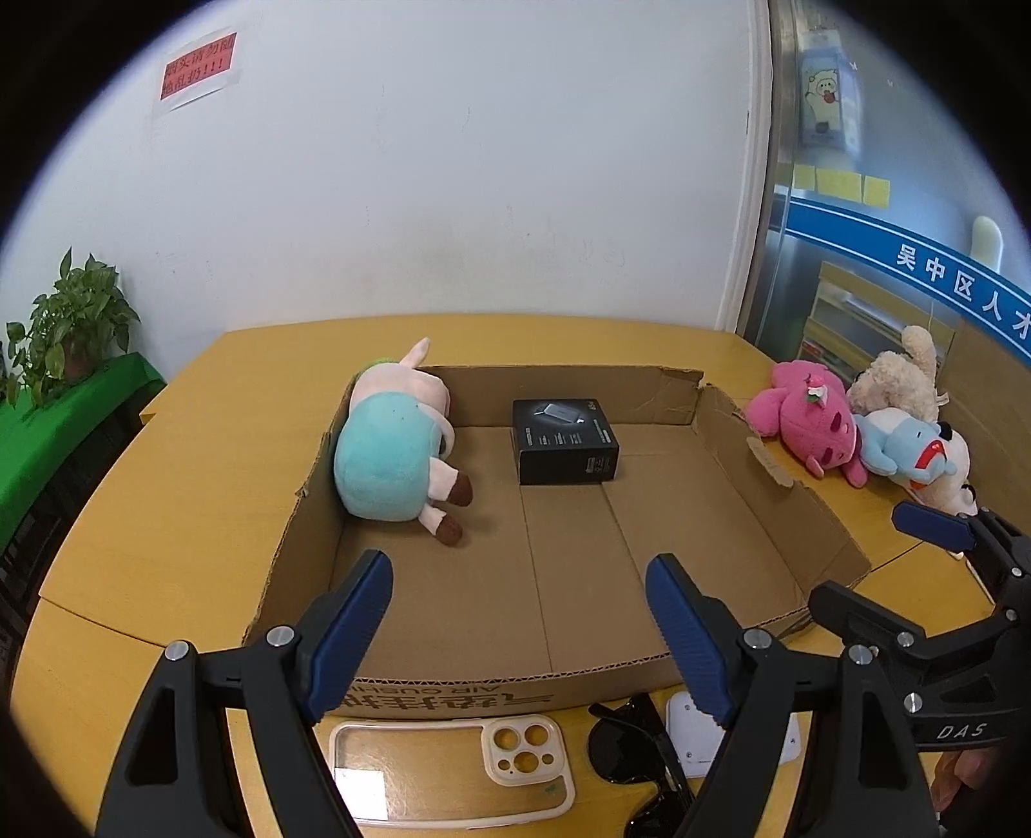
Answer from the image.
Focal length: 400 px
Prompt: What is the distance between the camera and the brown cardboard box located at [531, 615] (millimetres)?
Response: 278 mm

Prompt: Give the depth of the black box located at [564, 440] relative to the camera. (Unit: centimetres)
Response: 38.8 cm

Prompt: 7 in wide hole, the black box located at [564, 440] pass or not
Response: yes

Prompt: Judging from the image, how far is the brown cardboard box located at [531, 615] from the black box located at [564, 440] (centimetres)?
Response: 17.5 cm

